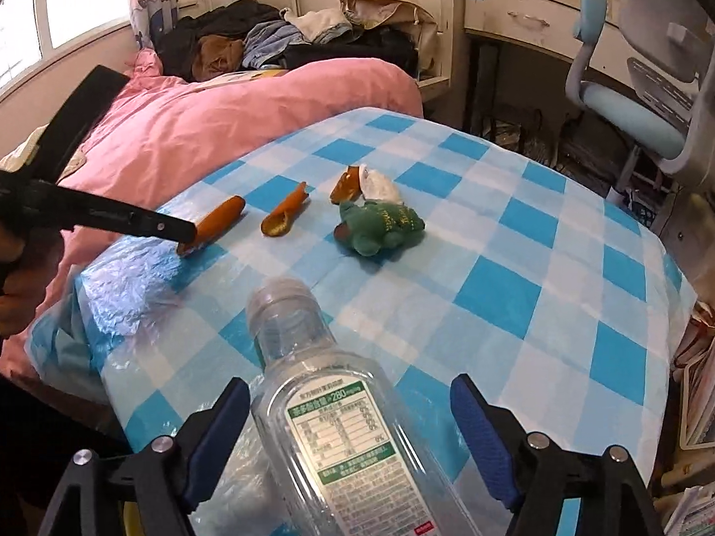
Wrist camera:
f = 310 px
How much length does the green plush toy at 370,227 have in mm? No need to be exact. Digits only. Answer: 67
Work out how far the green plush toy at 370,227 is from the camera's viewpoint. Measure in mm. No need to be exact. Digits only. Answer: 212
